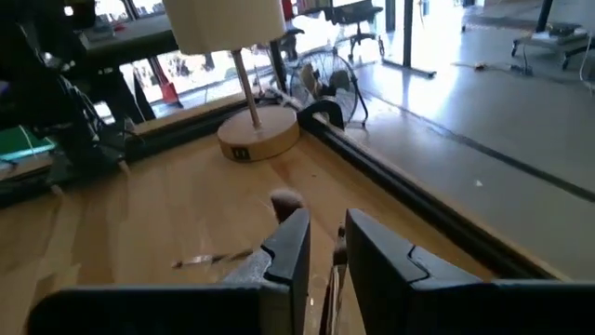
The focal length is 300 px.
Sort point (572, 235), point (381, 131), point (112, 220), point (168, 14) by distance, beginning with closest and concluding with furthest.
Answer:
1. point (168, 14)
2. point (112, 220)
3. point (572, 235)
4. point (381, 131)

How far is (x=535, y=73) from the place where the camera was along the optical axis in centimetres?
260.3

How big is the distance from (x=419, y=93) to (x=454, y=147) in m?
0.90

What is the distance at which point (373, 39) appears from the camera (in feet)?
11.70

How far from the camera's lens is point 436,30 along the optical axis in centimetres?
402.4

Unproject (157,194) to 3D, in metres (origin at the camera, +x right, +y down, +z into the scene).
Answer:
(-0.218, 0.038, 0.450)

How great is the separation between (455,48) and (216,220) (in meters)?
3.81

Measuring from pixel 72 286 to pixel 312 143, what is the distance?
1.187 ft

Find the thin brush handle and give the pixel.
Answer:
[336,265]

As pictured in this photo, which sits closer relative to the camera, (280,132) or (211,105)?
(280,132)

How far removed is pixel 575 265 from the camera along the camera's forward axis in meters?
1.16

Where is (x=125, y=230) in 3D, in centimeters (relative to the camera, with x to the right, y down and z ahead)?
(-23.4, 8.1, 39.4)

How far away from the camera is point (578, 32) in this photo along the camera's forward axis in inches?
108.87

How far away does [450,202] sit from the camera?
1.062ft

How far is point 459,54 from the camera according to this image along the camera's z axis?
322.3cm

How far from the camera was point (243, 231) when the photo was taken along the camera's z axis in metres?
0.36

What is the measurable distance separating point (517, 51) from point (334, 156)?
3536mm

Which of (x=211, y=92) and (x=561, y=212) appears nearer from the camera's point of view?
(x=561, y=212)
